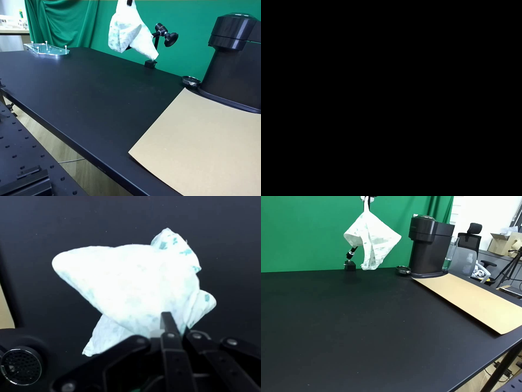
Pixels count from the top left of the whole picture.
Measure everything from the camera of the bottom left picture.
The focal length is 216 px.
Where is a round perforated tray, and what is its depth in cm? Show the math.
Pixel: (21, 365)
Opposite edges: (0, 364), (42, 367)
Size in the image = sqrt((42 - 0)^2 + (367 - 364)^2) = 42 px
Actual size ≈ 9.5 cm
Distance from the camera = focal length * actual size / size in the image = 216 * 9.5 / 42 = 48.9 cm
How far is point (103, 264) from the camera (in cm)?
18.5
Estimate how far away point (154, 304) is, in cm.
17.4
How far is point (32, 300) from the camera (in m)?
0.46
